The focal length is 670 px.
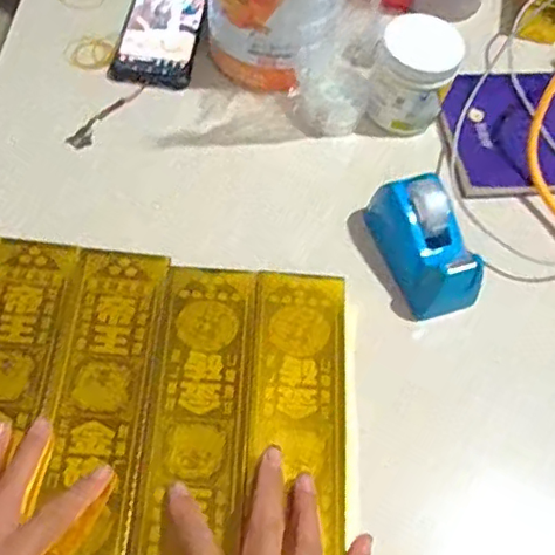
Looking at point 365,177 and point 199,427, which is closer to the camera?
point 199,427

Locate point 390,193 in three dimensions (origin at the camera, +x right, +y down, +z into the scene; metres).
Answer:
(0.092, -0.068, 0.555)

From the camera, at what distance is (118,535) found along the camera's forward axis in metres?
0.410

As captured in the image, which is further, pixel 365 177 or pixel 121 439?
pixel 365 177

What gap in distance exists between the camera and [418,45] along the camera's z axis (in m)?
0.597

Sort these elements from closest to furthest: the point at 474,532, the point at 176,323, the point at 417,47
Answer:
the point at 176,323
the point at 474,532
the point at 417,47

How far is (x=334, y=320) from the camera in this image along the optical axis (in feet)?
1.630

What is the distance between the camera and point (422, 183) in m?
0.545

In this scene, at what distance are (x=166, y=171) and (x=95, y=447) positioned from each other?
0.273 m

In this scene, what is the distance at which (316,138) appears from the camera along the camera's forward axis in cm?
64.0

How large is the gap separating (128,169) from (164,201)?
0.045m

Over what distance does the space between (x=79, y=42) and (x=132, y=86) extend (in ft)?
0.277

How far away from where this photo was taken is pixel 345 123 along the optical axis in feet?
2.086

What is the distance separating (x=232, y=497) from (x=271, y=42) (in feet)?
1.304

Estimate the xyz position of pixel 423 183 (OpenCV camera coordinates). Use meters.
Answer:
(0.117, -0.075, 0.546)

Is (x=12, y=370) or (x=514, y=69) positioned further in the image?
(x=514, y=69)

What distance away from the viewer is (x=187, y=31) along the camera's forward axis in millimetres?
693

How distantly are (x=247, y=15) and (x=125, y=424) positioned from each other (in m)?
0.368

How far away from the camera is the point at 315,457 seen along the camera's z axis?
0.444m

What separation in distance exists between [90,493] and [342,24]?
56.8 cm

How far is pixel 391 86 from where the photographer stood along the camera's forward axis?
0.605 meters

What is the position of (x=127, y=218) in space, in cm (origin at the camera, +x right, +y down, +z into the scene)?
(-13.2, -5.1, 58.9)

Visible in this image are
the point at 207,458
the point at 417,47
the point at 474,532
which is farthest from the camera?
the point at 417,47
